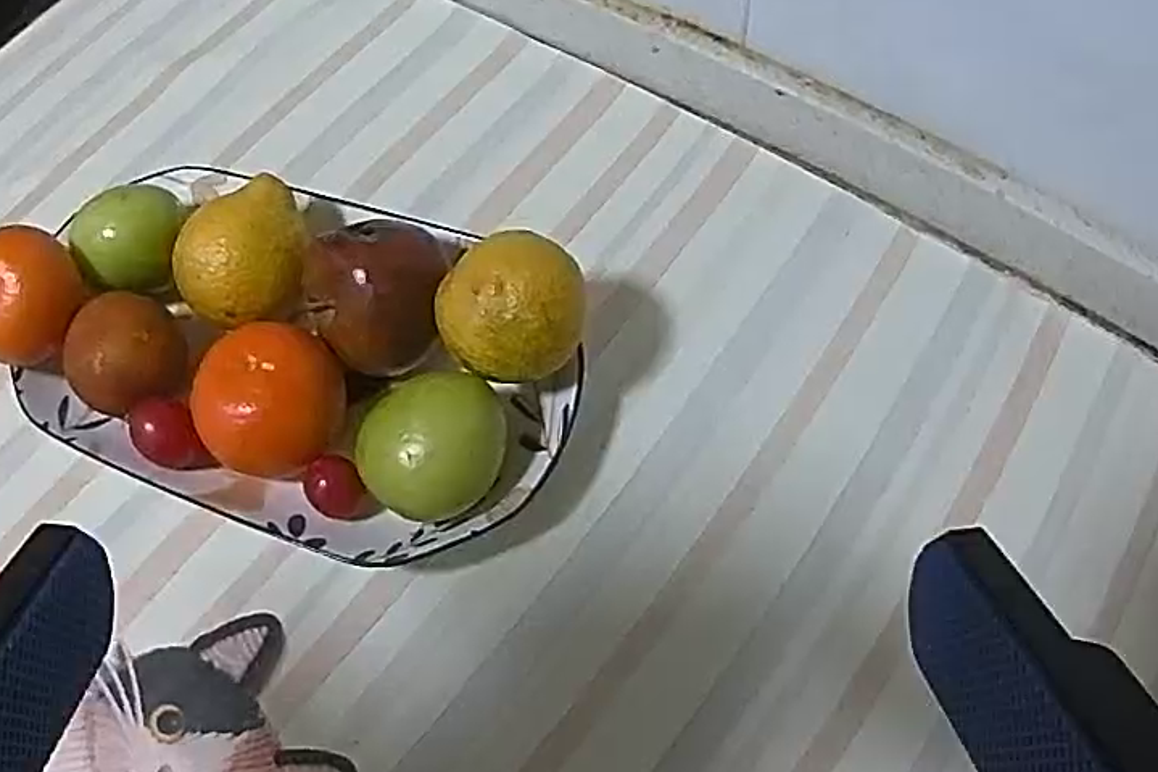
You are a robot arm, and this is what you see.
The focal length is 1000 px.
[request] If you widened the canvas to add room next to the brown fruit seen at (124,355) on the side away from the yellow fruit seen at (509,311), which edge would you extend, left or right?
[reply] Left.
[request] Suppose the picture is reflected across a vertical line. Would the green apple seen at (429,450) then sit to the right or left of the brown fruit seen at (124,355)?
[reply] Left.
